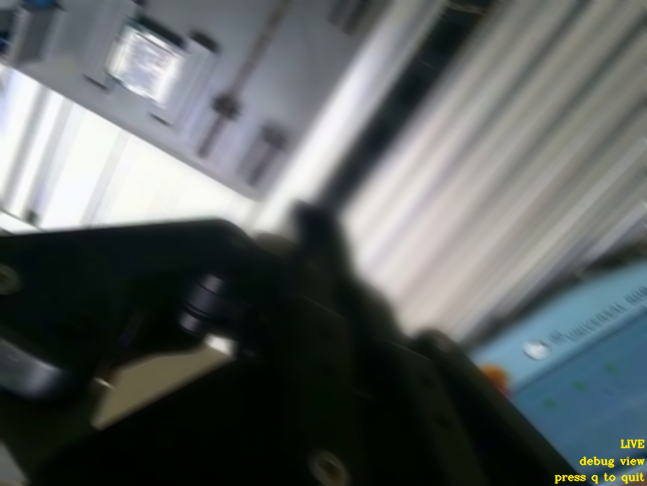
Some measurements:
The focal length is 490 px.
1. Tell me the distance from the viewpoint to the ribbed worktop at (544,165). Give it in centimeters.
35.0
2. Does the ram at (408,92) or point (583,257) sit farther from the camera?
point (583,257)
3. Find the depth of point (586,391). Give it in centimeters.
41.3
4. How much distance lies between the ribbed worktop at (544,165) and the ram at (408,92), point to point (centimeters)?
24.3
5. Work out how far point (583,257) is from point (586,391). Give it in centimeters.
11.6
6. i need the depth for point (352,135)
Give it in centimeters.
33.0
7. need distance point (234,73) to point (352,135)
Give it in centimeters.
8.6
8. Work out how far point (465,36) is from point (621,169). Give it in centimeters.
27.8
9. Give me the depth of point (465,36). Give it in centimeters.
13.5
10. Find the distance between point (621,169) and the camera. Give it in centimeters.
35.5
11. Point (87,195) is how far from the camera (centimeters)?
33.5
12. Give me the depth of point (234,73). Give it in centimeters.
29.6
